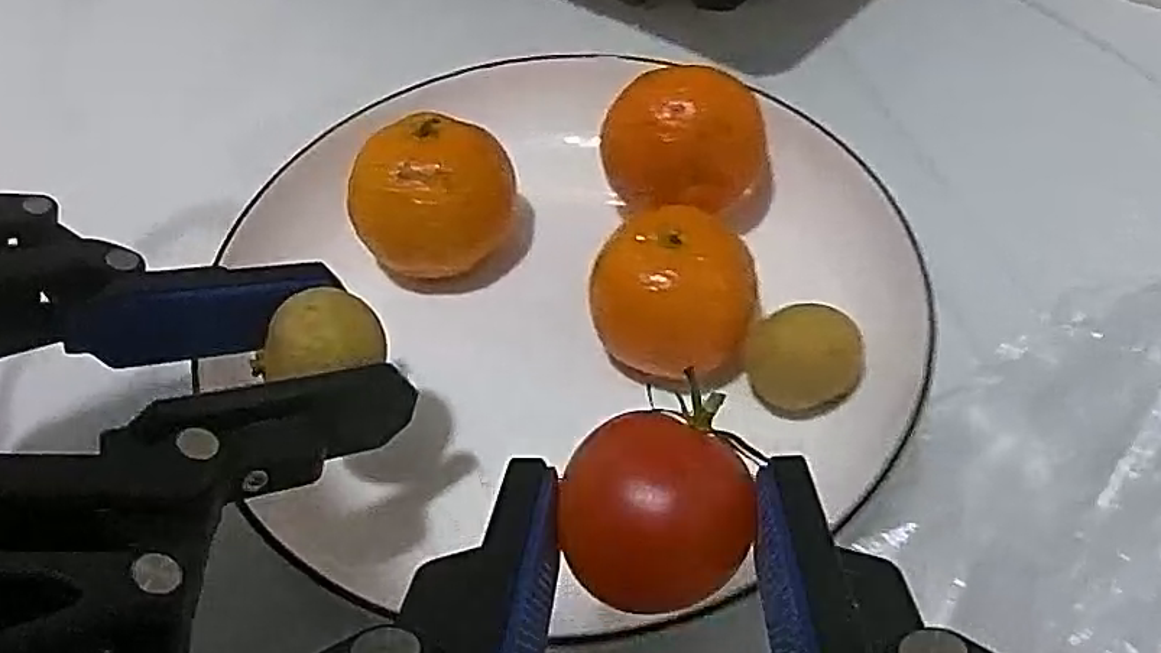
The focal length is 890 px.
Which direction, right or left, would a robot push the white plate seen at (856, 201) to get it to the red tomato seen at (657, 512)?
left
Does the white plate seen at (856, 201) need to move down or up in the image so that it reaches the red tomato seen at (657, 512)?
down
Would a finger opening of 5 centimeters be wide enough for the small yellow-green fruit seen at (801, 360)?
yes
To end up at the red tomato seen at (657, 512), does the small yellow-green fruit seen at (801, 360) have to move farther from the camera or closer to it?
closer
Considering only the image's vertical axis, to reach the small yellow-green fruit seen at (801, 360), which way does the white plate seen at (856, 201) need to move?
down
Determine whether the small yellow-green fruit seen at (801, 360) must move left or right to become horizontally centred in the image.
left
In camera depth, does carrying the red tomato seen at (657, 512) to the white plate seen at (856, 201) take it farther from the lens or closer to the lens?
farther
